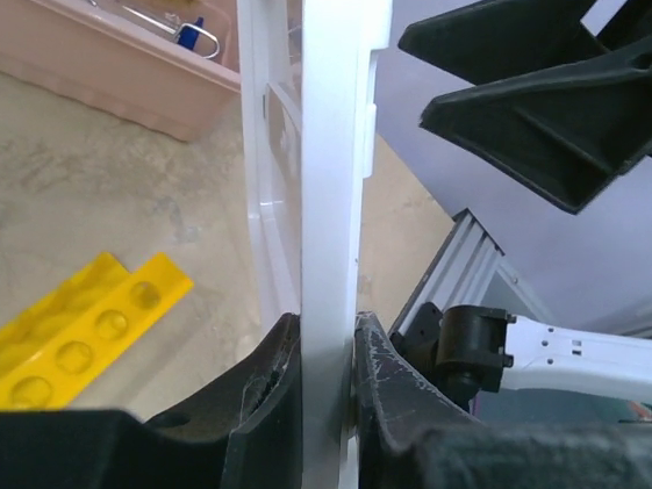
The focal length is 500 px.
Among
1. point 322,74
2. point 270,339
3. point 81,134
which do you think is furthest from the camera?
point 81,134

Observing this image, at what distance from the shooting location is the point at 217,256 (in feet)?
1.736

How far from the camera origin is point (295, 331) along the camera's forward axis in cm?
12.2

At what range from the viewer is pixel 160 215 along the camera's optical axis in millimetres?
511

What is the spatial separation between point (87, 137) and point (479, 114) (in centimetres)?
42.7

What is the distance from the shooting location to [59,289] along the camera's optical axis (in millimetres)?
423

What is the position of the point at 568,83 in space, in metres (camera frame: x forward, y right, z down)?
(0.177, 0.090, -0.060)

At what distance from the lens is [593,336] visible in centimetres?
46.8

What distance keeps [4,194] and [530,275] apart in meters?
0.706

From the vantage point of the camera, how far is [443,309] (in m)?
0.675

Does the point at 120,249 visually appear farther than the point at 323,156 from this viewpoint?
Yes

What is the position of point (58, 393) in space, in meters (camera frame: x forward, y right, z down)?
(0.328, -0.169, 0.094)

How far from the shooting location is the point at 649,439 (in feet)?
0.102

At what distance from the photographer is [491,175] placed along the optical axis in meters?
0.730

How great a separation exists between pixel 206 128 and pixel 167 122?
0.125 feet

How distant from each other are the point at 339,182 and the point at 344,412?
0.182 ft

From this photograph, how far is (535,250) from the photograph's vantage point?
0.761m

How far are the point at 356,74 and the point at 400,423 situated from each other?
60 mm

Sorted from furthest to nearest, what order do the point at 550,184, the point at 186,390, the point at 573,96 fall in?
1. the point at 186,390
2. the point at 550,184
3. the point at 573,96

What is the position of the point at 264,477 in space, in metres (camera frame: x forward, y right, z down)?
(0.069, -0.008, 0.032)

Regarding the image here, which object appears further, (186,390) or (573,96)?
(186,390)

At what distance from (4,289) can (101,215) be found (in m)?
0.102

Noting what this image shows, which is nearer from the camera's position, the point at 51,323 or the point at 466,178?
the point at 51,323
